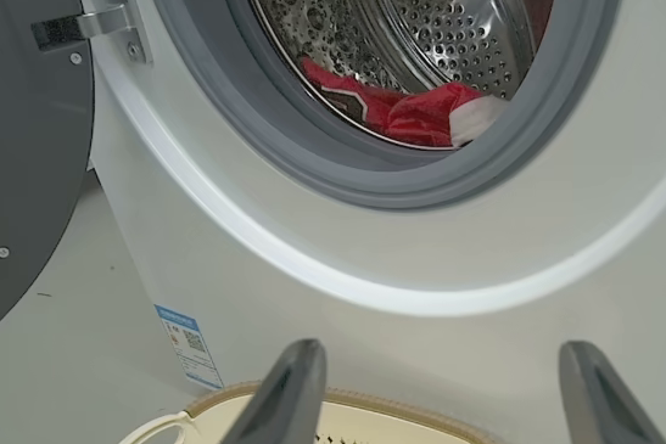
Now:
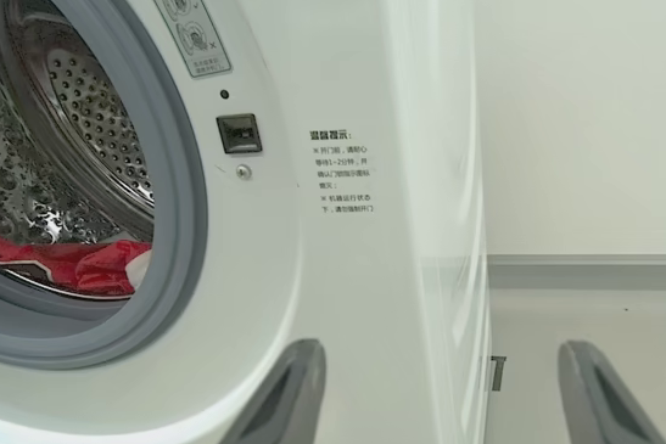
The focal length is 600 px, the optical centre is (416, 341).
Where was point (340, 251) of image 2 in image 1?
out of view
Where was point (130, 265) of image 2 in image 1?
[456, 112]
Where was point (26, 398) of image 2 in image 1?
[324, 232]
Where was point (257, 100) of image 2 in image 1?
out of view
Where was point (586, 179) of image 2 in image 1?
out of view
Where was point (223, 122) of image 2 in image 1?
out of view
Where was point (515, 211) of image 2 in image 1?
out of view
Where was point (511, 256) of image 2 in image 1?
out of view
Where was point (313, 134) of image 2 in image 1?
out of view
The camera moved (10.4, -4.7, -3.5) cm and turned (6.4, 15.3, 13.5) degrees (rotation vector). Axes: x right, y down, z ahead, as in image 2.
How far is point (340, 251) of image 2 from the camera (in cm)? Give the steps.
Same point in image 1: out of view, so can't triangulate
Depth by eye ≈ 33.6 cm
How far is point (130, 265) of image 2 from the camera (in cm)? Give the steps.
Same point in image 1: (456, 112)
Lens distortion: small
Without the rotation = (456, 112) rotated by (-6.4, -15.3, -13.5) degrees = (250, 196)
Disparity in x = 250 − 130 = 120 px
Pixels from centre = 250 − 416 = -166 px
Depth = (focal length × move right − pixels from centre × move ahead) ÷ disparity = (600 × 10.4 − (-166) × (-3.5)) ÷ 120 = (6240 − 581) ÷ 120 = 5659 ÷ 120 = 47.2 cm
